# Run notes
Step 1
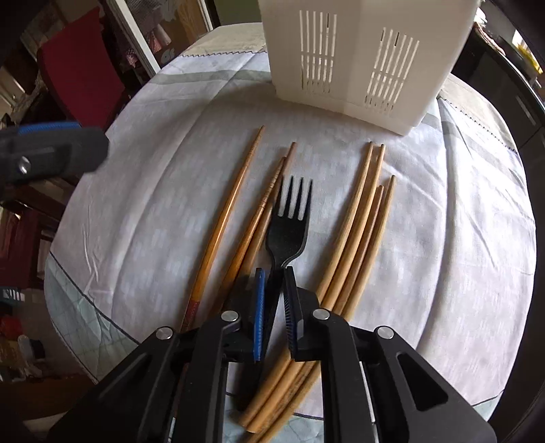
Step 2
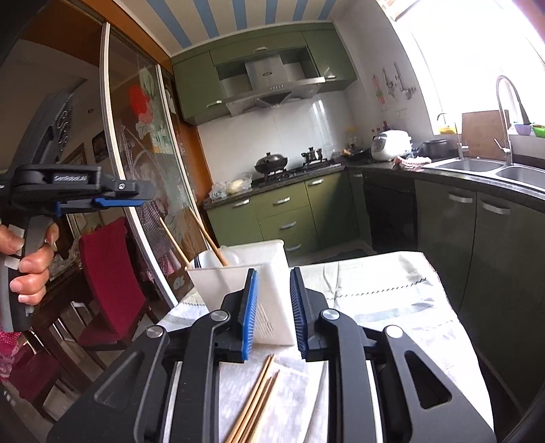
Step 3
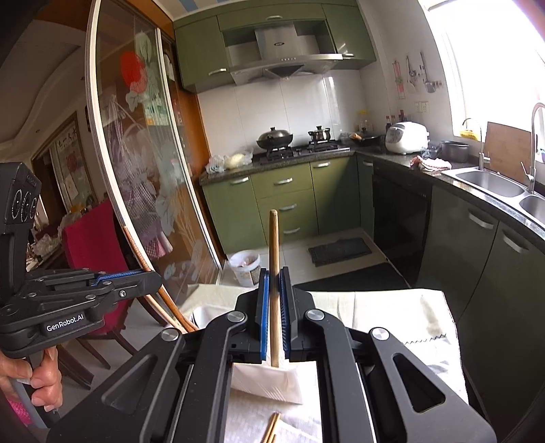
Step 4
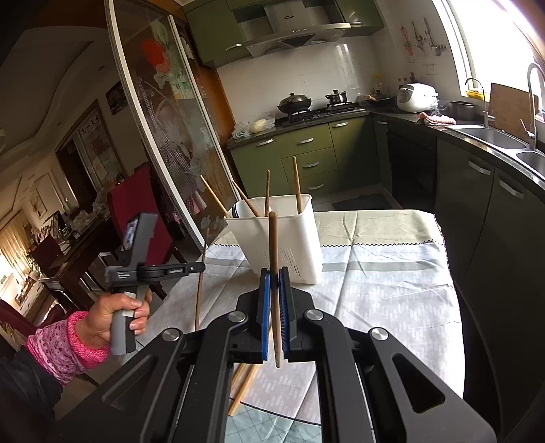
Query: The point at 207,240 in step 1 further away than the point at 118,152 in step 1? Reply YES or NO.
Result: NO.
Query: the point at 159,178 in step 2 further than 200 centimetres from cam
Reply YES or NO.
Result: NO.
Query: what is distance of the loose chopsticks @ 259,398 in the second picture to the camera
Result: 20.4 centimetres.
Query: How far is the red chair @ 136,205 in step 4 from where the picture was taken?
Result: 99.0 centimetres.
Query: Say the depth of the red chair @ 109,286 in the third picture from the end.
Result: 81.5 centimetres.
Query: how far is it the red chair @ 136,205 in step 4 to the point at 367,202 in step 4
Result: 178.0 centimetres.
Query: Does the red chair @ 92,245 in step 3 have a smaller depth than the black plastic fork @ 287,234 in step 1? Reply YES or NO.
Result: NO.
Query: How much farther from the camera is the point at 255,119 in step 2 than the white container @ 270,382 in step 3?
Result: 186.6 centimetres.
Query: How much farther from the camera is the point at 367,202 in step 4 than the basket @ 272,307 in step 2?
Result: 147.9 centimetres.
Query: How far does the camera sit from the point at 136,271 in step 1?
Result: 14.1 centimetres.
